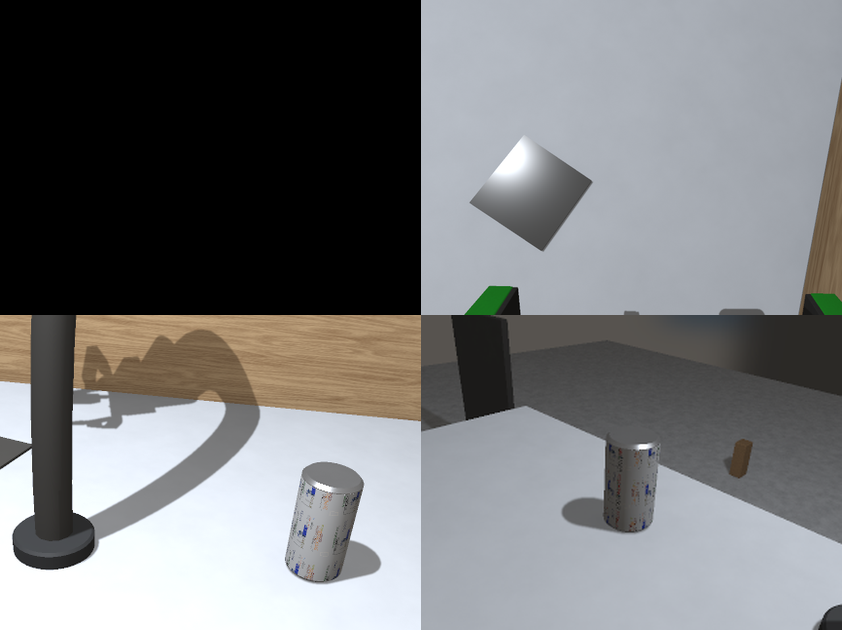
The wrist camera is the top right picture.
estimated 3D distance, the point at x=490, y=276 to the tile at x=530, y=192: 8.4 cm.
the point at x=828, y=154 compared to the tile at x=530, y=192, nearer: The tile at x=530, y=192.
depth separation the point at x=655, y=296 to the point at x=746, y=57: 6.1 cm.
